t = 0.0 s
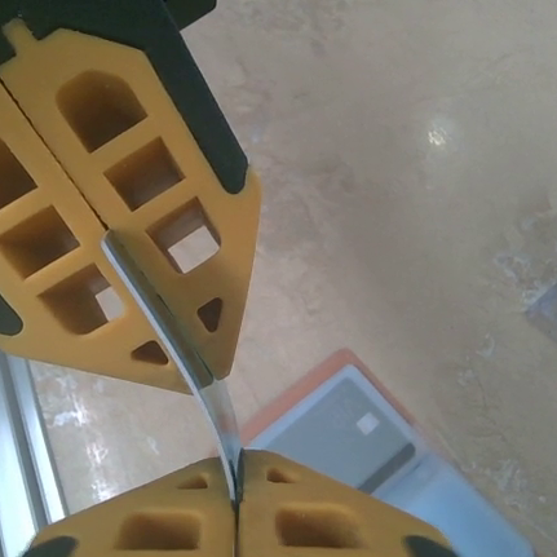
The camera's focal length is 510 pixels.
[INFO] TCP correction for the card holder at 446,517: 103 millimeters to the right, 142 millimeters down
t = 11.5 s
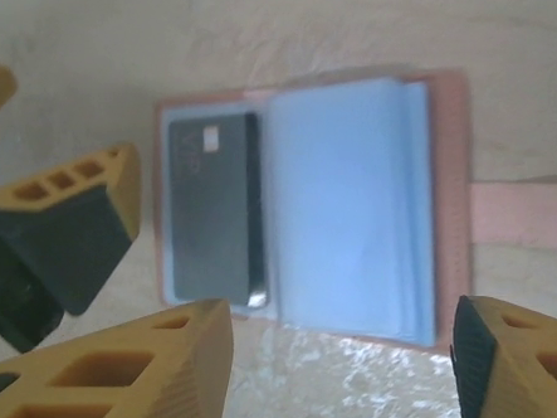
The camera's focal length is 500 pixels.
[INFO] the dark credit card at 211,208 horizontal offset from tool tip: 63 millimeters to the left
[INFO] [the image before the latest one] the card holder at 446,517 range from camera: 254 millimeters
